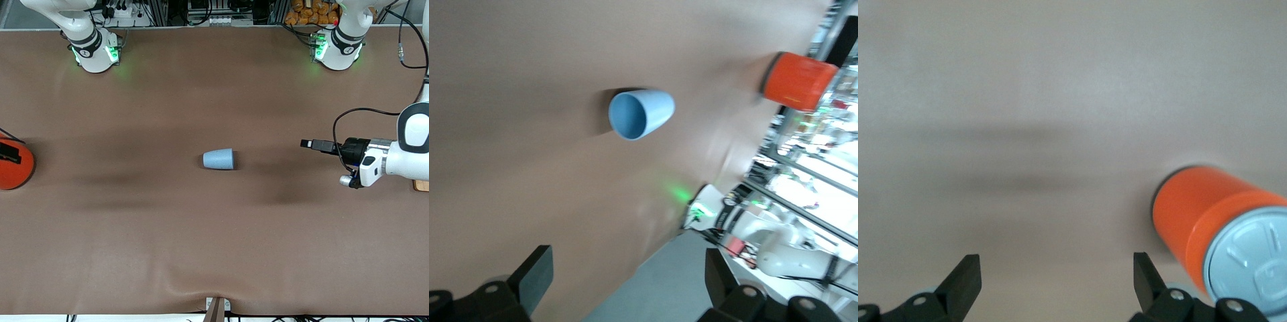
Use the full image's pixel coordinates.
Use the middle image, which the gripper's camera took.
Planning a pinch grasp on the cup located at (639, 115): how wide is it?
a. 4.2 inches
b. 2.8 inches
b
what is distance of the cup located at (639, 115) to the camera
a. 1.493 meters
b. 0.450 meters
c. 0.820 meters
b
